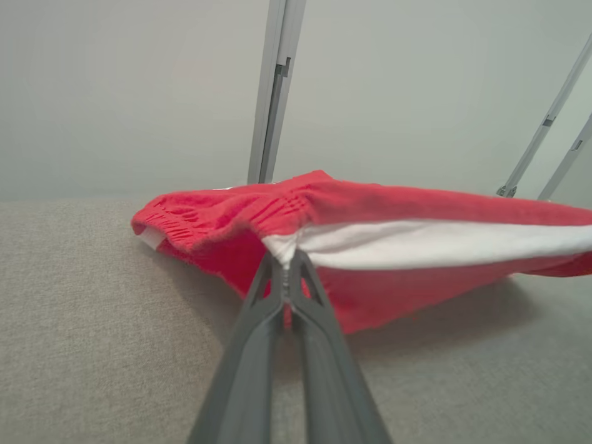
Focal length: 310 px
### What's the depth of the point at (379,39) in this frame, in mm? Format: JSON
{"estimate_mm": 668}

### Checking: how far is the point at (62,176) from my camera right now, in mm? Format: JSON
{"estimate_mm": 526}

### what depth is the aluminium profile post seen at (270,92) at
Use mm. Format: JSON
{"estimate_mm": 626}

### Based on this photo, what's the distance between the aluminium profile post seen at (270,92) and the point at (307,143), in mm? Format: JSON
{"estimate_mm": 150}

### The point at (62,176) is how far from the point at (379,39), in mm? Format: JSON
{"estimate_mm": 679}

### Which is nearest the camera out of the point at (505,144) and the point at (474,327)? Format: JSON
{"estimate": "point at (474,327)"}

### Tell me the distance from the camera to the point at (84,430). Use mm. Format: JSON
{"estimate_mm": 126}

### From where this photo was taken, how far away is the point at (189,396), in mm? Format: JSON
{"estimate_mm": 148}

